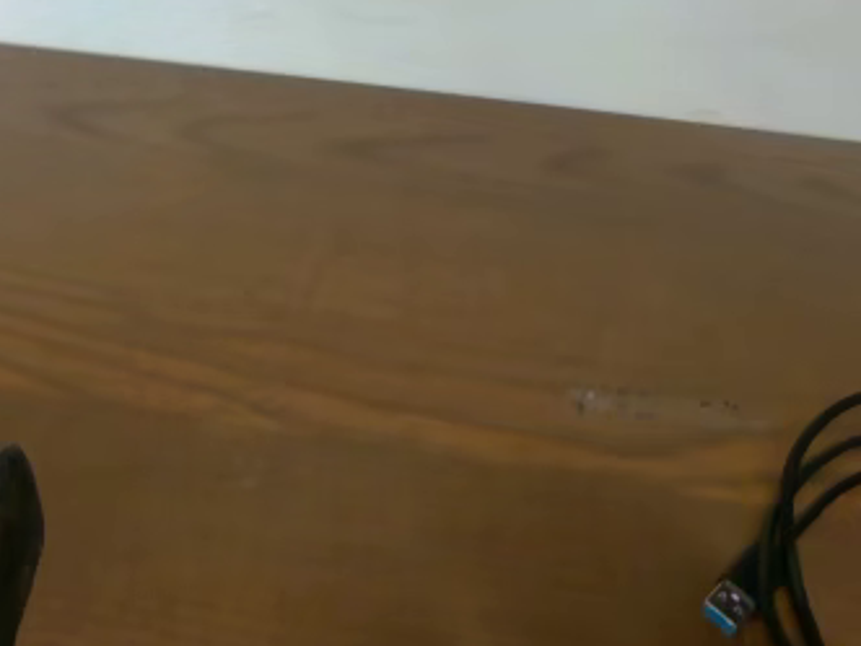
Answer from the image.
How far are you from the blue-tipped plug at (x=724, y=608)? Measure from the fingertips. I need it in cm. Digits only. 22.1
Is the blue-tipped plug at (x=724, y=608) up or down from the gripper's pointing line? down
